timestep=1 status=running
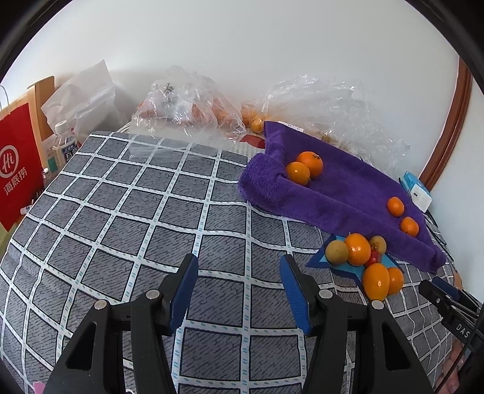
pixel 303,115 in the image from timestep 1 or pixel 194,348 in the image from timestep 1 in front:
pixel 194,348 in the image from timestep 1
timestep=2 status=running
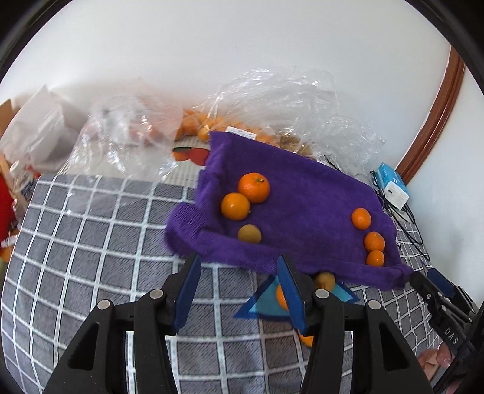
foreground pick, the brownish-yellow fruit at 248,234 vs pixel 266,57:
the brownish-yellow fruit at 248,234
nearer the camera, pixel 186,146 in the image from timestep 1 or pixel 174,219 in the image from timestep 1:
pixel 174,219 in the image from timestep 1
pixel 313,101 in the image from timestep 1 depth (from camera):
35.2 cm
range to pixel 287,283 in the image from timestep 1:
9.6 cm
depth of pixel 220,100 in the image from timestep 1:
29.4 cm
